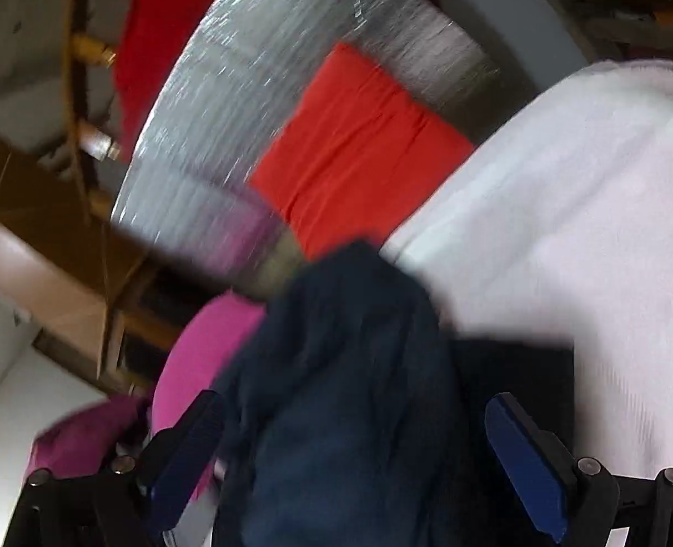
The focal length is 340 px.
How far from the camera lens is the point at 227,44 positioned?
61.9cm

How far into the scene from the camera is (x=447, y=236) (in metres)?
0.409

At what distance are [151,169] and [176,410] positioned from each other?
642 millimetres

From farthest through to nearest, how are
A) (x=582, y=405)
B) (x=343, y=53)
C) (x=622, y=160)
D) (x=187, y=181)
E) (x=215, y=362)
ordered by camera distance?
(x=187, y=181) > (x=343, y=53) > (x=215, y=362) > (x=622, y=160) > (x=582, y=405)

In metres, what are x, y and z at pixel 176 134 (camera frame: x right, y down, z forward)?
(-0.410, -0.362, 0.757)

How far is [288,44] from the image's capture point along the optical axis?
2.039 feet

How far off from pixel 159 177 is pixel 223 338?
0.555m

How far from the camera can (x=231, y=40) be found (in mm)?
613

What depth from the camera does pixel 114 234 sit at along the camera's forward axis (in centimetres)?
100.3

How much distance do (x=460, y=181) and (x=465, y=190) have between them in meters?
0.030

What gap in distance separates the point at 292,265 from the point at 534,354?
851 mm

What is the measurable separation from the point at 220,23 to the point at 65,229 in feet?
2.689

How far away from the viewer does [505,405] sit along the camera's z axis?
0.093m

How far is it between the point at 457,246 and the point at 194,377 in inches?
18.95

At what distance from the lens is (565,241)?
242mm

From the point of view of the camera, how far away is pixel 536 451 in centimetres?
6.9

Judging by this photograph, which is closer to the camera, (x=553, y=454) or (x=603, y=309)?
(x=553, y=454)

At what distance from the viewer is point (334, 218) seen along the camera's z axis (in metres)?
0.661

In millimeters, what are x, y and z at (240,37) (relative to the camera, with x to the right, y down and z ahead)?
(-220, -531, 610)

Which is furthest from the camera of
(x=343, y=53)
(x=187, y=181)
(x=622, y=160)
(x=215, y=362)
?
(x=187, y=181)

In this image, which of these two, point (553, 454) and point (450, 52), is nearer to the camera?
point (553, 454)

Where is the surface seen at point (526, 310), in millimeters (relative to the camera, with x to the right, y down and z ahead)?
(155, 28, 248)

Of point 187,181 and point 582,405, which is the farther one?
point 187,181
